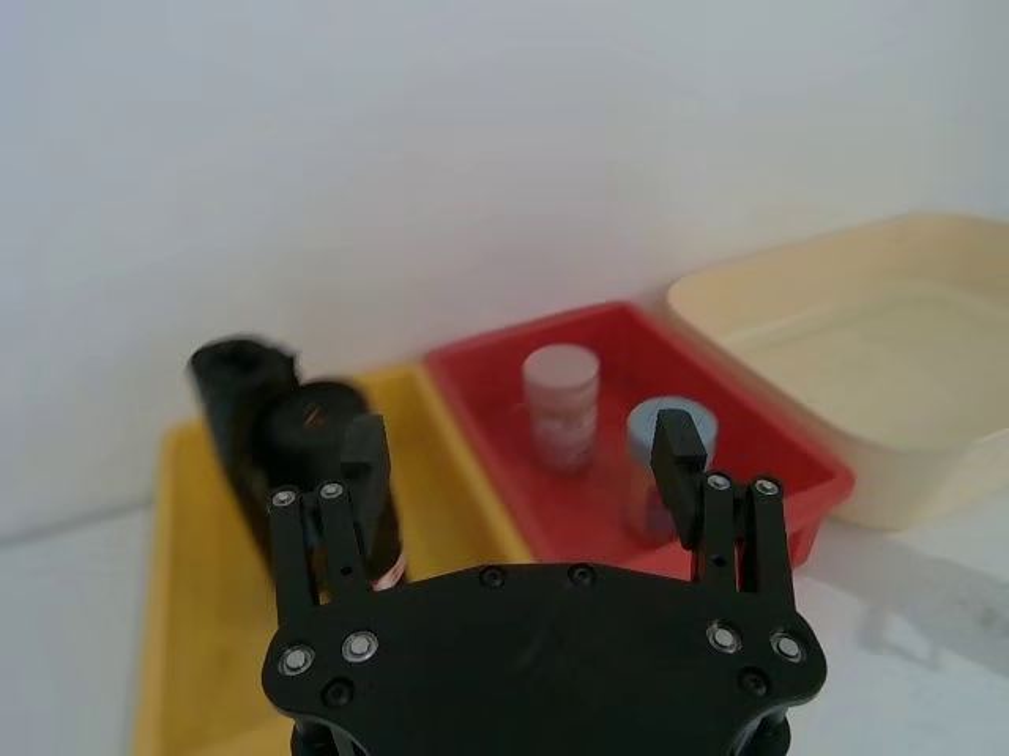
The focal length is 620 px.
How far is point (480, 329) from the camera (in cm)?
48.2
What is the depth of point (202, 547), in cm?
38.8
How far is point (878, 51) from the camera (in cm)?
50.0
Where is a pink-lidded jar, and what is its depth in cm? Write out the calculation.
Pixel: (558, 370)
Endpoints: (560, 344), (560, 470)
Size in the image = 470 - 344 = 126 px
True size ≈ 9.2 cm
Distance = focal length × true size / size in the image = 620 × 9.2 / 126 = 45.3 cm
